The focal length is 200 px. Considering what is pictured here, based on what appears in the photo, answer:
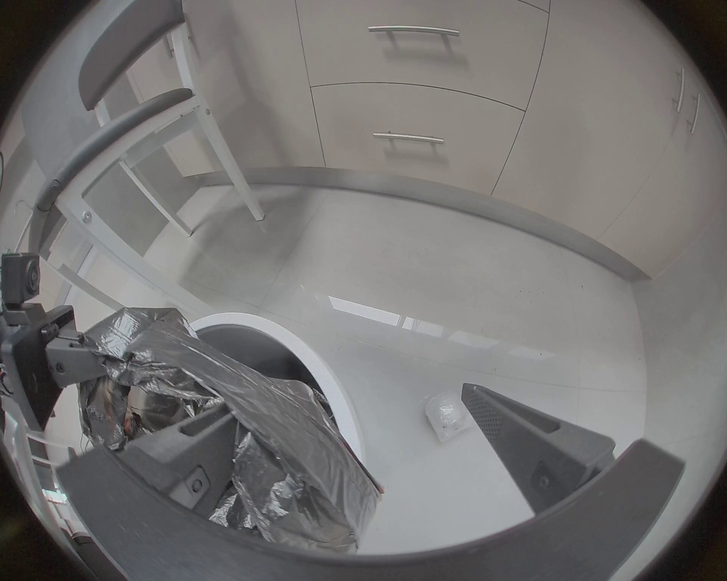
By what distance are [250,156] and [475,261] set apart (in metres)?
0.758

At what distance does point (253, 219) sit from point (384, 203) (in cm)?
43.6

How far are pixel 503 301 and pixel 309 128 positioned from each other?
64.7cm

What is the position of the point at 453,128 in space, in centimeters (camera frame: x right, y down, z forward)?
(18.8, -34.0, 31.7)

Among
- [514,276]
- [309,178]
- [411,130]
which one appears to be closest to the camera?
[411,130]

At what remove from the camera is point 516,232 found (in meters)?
0.508

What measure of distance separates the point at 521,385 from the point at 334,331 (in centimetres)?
41.6

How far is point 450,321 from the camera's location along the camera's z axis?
0.394 metres

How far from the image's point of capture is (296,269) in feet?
1.563

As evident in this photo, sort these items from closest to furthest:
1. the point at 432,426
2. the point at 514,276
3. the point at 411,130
1. the point at 432,426
2. the point at 411,130
3. the point at 514,276

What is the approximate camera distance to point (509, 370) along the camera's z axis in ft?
1.096

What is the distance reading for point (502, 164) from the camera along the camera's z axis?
33.8 cm

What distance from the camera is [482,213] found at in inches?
20.69

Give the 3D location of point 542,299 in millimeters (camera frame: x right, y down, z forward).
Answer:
(462, 24, 400)

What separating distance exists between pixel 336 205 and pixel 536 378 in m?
0.703

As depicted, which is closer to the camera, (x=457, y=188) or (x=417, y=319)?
(x=417, y=319)

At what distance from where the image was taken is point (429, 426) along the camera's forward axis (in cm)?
30.2

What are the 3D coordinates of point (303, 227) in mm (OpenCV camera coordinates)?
(-178, -184, 546)

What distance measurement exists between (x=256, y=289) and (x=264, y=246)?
0.144m

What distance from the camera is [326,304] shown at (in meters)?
0.426

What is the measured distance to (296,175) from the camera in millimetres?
620

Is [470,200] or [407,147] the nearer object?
[407,147]

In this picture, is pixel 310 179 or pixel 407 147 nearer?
pixel 407 147
